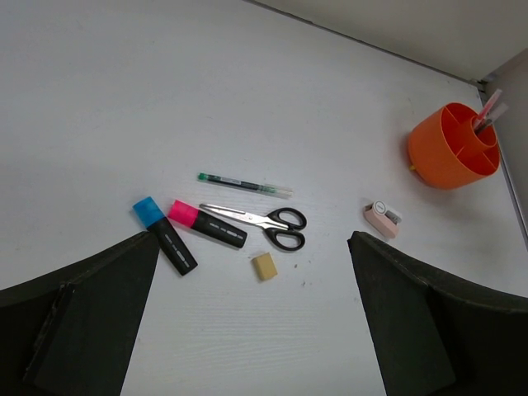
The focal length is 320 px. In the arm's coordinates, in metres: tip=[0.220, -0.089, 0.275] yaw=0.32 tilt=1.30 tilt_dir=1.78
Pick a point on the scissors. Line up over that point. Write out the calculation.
Scissors: pixel (274, 226)
Spot straight below the gripper: (176, 296)
Error right in the image ≈ 0.124 m
Error up in the image ≈ 0.101 m
Image right, in the arm's axes = (cos(yaw), sin(yaw)) = (cos(0.32), sin(0.32)) = (0.949, 0.315)
Image up, in the arm's axes = (-sin(yaw), cos(yaw)) = (-0.315, 0.949)
Move = error right × image right + error up × image up = 0.124 × (0.949, 0.315) + 0.101 × (-0.315, 0.949) = (0.086, 0.135) m
Goal = tip + move = (0.220, -0.089) + (0.086, 0.135) = (0.306, 0.046) m
Length of the move = √(0.086² + 0.135²) = 0.160 m
Lined up to begin with (within 0.02 m)? 0.160 ≥ 0.02, so no
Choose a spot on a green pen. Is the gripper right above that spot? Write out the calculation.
Green pen: pixel (270, 190)
Spot straight below the gripper: (176, 296)
Error right in the image ≈ 0.118 m
Error up in the image ≈ 0.157 m
Image right, in the arm's axes = (cos(yaw), sin(yaw)) = (cos(0.32), sin(0.32)) = (0.949, 0.315)
Image up, in the arm's axes = (-sin(yaw), cos(yaw)) = (-0.315, 0.949)
Move = error right × image right + error up × image up = 0.118 × (0.949, 0.315) + 0.157 × (-0.315, 0.949) = (0.063, 0.186) m
Goal = tip + move = (0.220, -0.089) + (0.063, 0.186) = (0.283, 0.097) m
Length of the move = √(0.063² + 0.186²) = 0.196 m
Lined up (within 0.02 m)? 0.196 ≥ 0.02, so no
